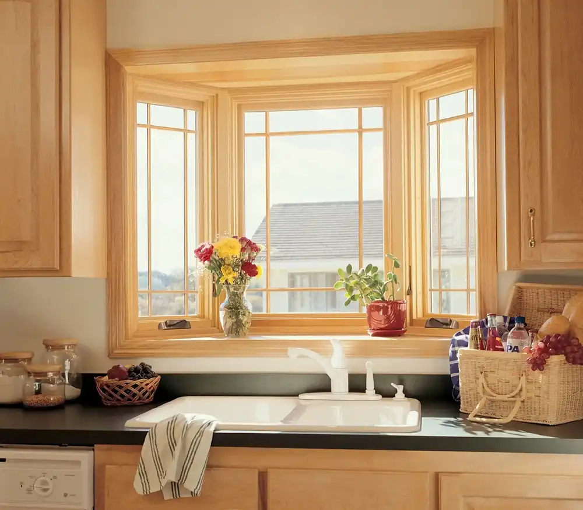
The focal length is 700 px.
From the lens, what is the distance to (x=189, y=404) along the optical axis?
2.53m

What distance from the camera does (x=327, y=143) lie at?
2979 mm

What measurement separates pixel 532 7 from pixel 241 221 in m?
1.39

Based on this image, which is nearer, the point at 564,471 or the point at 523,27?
the point at 564,471

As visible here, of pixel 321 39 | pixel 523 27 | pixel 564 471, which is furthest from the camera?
pixel 321 39

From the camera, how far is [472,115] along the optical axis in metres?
2.66

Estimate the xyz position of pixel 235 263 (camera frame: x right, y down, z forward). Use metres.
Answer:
(-0.22, 0.03, 2.72)

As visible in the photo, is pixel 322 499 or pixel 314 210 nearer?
pixel 322 499

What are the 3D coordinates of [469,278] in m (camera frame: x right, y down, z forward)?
(0.68, 0.09, 2.68)

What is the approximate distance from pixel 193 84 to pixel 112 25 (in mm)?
392

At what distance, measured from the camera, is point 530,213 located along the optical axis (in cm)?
218

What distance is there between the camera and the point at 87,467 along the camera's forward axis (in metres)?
1.99

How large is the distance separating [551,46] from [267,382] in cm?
149

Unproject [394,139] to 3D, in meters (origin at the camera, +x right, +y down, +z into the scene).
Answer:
(0.42, -0.47, 2.88)

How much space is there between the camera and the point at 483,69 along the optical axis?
8.22 feet

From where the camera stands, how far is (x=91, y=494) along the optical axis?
201cm

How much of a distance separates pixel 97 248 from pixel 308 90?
1100mm

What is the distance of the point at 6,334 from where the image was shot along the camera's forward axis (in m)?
2.75

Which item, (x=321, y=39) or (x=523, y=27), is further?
(x=321, y=39)

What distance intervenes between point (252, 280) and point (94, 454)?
1144 millimetres

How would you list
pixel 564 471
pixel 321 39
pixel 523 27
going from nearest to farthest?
pixel 564 471 < pixel 523 27 < pixel 321 39

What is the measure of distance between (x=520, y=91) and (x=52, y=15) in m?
1.56

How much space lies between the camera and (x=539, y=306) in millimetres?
2385
